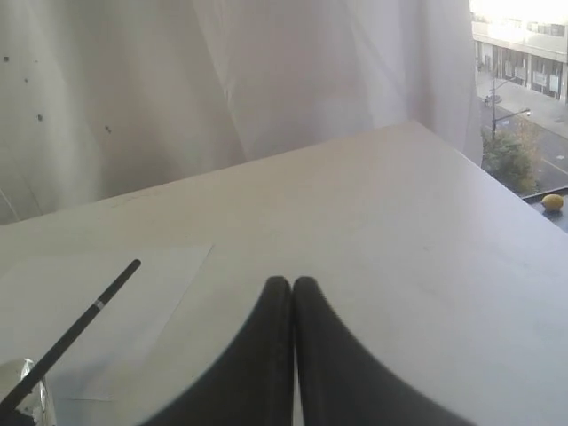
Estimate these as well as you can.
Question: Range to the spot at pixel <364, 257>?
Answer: approx. 0.444 meters

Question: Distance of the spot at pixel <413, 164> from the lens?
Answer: approx. 0.602 meters

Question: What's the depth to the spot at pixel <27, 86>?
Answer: approx. 0.749 meters

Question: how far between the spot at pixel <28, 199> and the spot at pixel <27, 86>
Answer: approx. 0.219 meters

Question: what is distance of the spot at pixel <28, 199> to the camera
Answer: approx. 0.840 meters

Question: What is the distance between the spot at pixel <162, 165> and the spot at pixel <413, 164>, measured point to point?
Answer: approx. 0.462 meters

